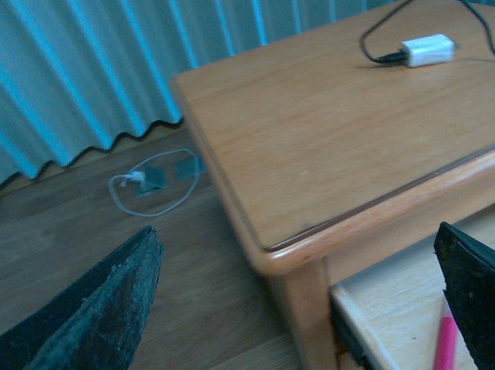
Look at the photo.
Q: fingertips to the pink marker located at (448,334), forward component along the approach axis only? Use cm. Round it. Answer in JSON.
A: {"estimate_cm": 14}
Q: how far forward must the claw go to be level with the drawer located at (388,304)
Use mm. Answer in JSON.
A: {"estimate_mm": 183}
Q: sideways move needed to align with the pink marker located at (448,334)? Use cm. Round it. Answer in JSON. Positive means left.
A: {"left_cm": -19}
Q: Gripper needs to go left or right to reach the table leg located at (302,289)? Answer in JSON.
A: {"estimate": "right"}
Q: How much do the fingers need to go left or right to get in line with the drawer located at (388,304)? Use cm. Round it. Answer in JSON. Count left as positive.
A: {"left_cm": -14}
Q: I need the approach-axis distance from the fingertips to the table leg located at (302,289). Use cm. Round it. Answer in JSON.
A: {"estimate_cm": 12}
